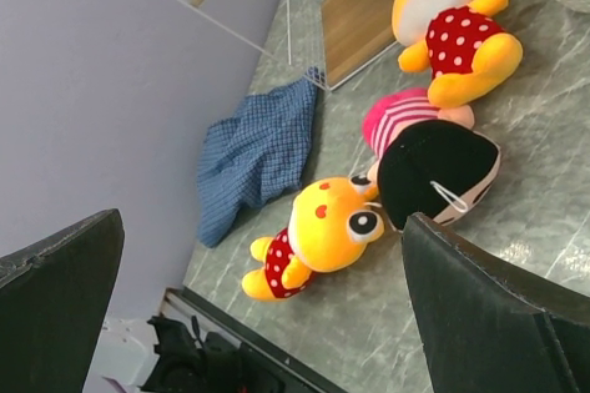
> How far forward, along the gripper's axis, is the animal @ (334, 223) from the tips of the jaws?
A) 8.1 inches
B) 15.5 inches
C) 29.6 inches
A)
> how far away is the pink-hatted doll from the camera in this shot
A) 5.2 inches
B) 20.2 inches
C) 10.3 inches
D) 39.7 inches
B)
> Looking at the image, how far left or right of the fingertips is the animal @ (334, 223)?
A) 2.6 inches to the right
B) 2.6 inches to the left
A)
> Left or right: where is the pink-hatted doll relative to the jaws?
A) right
B) left
A)
